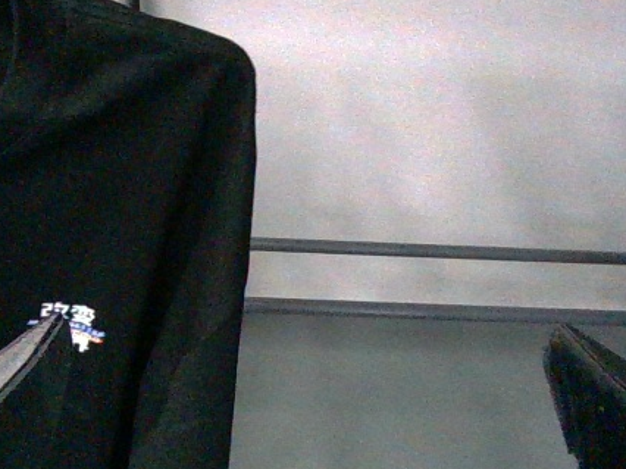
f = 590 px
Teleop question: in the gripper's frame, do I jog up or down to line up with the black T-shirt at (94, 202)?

down

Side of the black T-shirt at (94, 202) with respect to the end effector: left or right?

left

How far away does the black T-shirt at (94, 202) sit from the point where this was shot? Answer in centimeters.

approx. 29.8 centimetres

